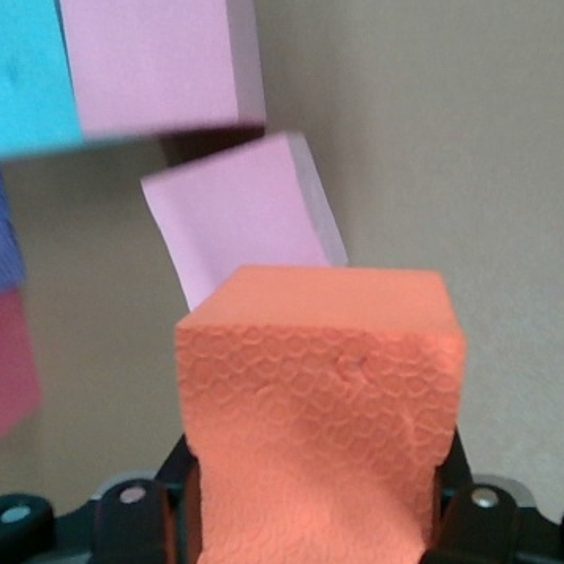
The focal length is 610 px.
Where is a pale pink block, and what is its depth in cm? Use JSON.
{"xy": [160, 22], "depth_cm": 21.6}
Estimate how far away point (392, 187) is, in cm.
28.7
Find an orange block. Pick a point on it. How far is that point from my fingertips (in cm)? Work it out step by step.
Where the fingertips would meet: pixel (325, 462), depth ≈ 16.4 cm
Orange block: pixel (321, 373), depth ≈ 12.3 cm
Ahead = object depth − fingertip depth = 12.3 − 16.4 = -4.1 cm
Right of the fingertips ≈ 0.2 cm
Down from the fingertips ≈ -3.4 cm
Total distance = √(ahead² + right² + down²) = √((-4.1)² + 0.2² + (-3.4)²) = 5.3 cm
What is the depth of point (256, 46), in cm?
27.1
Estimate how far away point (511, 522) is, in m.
0.11
